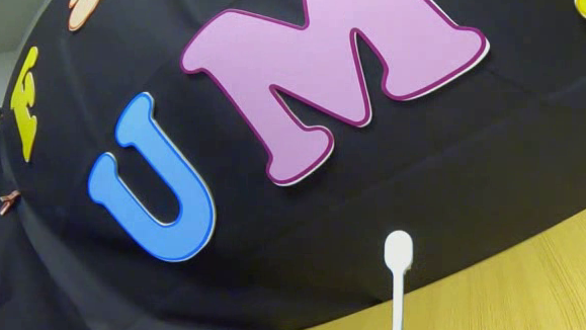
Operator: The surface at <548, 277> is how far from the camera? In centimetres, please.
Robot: 29.6cm
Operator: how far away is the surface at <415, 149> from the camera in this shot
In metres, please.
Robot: 0.402m
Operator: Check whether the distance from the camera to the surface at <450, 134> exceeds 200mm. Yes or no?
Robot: yes
